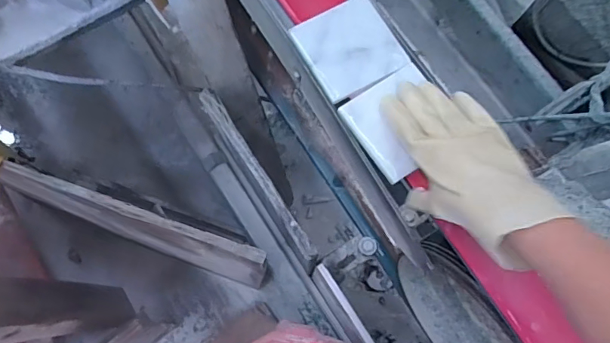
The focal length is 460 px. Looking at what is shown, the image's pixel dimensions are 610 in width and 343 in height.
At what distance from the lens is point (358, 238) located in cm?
77.2

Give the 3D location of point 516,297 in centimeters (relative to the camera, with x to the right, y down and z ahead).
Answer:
(21.0, 12.7, 48.3)

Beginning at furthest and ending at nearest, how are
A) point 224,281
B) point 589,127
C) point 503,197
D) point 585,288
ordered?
point 224,281, point 589,127, point 503,197, point 585,288

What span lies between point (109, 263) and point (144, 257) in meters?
0.094

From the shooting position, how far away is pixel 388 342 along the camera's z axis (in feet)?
3.938

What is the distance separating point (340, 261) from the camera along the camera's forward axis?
785 millimetres

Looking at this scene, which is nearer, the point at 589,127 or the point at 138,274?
the point at 589,127

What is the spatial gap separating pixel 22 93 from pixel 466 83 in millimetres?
1290

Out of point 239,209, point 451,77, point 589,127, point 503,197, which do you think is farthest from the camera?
point 451,77

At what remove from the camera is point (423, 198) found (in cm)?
46.5

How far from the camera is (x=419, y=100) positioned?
0.495 meters

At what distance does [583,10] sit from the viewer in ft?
3.318

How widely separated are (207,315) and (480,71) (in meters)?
1.010

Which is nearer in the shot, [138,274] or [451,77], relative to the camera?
[138,274]

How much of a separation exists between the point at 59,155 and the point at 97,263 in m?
0.335

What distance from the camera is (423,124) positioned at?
1.581 ft

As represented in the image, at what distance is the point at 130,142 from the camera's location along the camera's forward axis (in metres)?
1.297

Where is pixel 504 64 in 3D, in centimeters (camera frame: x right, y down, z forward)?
(49.8, -26.8, 125.4)

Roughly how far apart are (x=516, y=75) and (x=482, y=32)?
0.454ft

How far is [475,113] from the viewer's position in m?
0.491

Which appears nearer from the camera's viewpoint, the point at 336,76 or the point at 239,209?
the point at 336,76

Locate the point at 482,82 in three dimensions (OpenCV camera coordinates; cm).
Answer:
(49.1, -24.7, 138.6)

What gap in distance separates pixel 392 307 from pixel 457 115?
2.722ft
